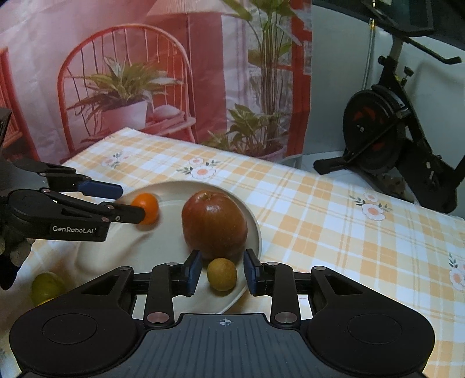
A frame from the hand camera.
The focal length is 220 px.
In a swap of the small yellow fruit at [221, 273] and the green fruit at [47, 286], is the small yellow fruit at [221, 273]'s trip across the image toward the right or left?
left
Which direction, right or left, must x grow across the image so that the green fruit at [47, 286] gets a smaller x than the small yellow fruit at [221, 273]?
right
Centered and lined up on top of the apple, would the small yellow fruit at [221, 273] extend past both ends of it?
no
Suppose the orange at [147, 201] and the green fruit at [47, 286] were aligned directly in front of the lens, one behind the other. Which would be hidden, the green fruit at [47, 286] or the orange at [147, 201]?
the orange
